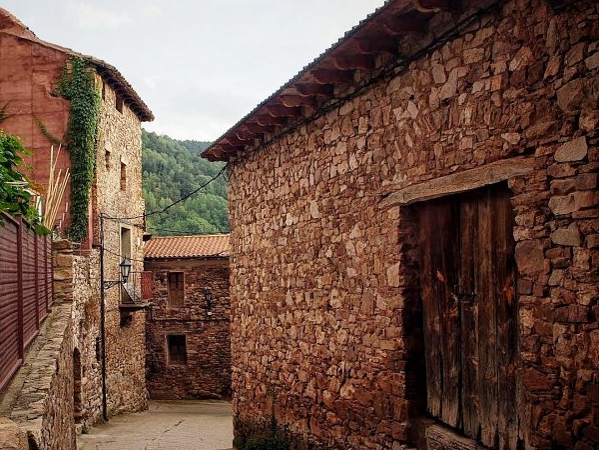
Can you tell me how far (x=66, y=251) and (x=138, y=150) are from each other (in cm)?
1107

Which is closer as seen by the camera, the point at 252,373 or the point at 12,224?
the point at 12,224

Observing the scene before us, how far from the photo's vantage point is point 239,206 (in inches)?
403

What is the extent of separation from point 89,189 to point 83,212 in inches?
22.6

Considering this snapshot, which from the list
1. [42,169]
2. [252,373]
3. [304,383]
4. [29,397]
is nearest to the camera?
[29,397]

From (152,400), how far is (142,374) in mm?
2070

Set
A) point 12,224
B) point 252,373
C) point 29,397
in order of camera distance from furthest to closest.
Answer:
point 252,373
point 12,224
point 29,397

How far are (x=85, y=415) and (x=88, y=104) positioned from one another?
7.02 meters

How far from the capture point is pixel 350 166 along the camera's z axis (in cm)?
684

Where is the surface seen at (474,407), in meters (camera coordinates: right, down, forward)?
(1.27, 1.34, 5.24)

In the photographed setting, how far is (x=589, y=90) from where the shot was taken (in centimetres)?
408

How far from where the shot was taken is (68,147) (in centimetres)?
1544

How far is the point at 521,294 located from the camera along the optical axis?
4.60 meters

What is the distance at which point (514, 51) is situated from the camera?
4.66 metres

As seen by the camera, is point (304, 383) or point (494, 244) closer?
point (494, 244)

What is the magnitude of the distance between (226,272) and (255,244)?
14.3 meters

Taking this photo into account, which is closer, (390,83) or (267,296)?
(390,83)

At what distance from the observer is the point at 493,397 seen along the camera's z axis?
5026 mm

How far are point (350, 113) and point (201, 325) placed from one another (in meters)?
17.7

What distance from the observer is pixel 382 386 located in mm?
6228

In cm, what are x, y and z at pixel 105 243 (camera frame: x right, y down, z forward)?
(-509, 49, 1755)

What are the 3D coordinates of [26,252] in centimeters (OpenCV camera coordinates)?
(-242, 25, 585)

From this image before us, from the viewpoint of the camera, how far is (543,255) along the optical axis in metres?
4.42
